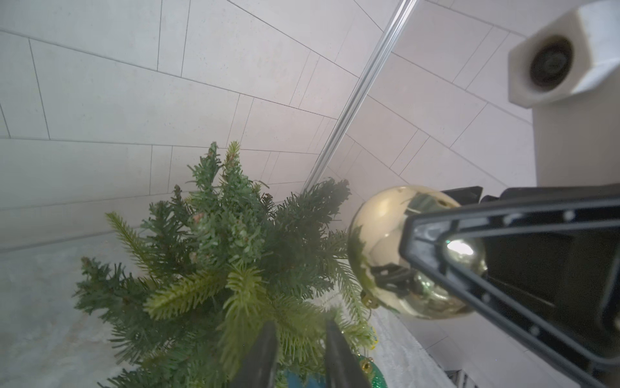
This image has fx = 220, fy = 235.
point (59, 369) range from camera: 12 inches.
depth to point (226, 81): 17 inches.
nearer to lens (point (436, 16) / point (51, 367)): Point (51, 367).
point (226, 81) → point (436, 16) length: 22 inches.
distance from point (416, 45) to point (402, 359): 31 inches.
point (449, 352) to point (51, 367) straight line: 34 inches.
